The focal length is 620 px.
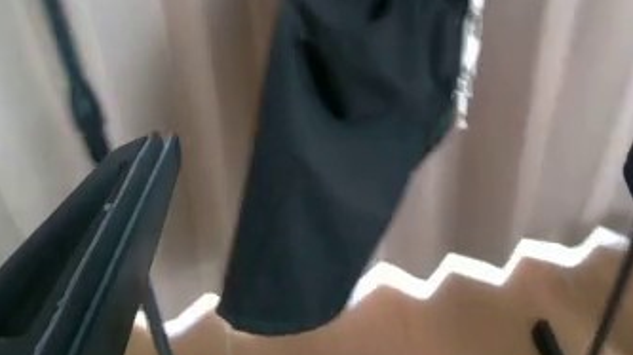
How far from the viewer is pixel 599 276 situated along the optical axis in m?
1.497

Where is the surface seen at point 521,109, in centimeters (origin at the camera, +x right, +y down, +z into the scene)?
(41.0, -13.7, 122.0)

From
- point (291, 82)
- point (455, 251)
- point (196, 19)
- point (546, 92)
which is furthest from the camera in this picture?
point (455, 251)

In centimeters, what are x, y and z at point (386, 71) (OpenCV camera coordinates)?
(6.4, -9.7, 56.2)

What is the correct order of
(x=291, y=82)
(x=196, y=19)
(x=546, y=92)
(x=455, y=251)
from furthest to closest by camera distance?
(x=455, y=251), (x=546, y=92), (x=196, y=19), (x=291, y=82)

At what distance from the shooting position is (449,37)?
24.68 inches

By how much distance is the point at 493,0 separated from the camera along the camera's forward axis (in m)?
1.097

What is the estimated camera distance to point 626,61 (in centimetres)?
119.1

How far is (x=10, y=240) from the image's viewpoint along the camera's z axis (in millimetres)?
1290

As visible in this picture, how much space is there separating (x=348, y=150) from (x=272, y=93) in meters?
0.098

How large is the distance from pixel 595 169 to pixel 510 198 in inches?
7.99

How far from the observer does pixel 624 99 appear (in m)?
1.238

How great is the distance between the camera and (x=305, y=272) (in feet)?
1.977

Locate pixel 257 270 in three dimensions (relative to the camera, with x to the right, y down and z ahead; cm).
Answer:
(-5.6, 8.9, 59.3)

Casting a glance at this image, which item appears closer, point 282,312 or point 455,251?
point 282,312

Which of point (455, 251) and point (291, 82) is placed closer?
point (291, 82)

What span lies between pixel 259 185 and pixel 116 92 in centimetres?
62.7

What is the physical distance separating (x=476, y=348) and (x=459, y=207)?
31.9 centimetres

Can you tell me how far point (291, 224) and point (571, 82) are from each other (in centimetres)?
90.8

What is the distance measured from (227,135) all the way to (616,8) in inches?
30.36

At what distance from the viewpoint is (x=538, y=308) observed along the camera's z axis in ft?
4.692

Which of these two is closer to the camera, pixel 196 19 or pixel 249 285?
pixel 249 285

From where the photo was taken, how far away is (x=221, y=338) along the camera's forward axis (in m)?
1.398
